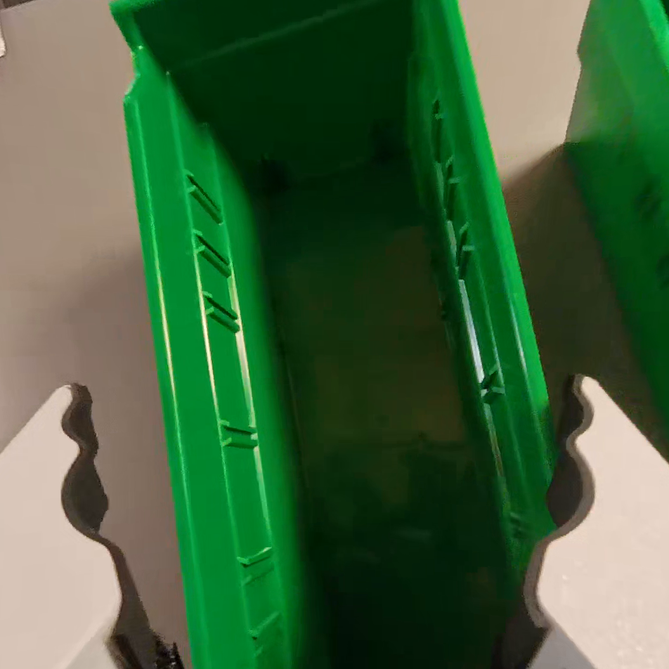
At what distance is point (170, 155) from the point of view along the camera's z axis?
18.6cm

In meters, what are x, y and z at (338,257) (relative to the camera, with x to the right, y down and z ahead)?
(0.002, -0.033, 0.251)

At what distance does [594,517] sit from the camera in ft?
0.264

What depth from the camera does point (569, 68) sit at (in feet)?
0.864

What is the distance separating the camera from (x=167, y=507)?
244 mm

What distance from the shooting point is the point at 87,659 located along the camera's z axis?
5.8 centimetres

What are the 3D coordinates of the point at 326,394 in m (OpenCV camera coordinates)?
(-0.004, 0.030, 0.233)

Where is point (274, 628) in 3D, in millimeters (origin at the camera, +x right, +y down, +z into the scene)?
(-20, 98, 155)

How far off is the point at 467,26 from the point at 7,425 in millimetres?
314

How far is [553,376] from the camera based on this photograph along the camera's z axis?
0.742 feet

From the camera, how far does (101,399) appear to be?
10.52 inches

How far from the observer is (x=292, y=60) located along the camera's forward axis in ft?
0.679

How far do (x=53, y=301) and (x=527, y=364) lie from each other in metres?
0.260

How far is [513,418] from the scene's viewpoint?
0.141 m
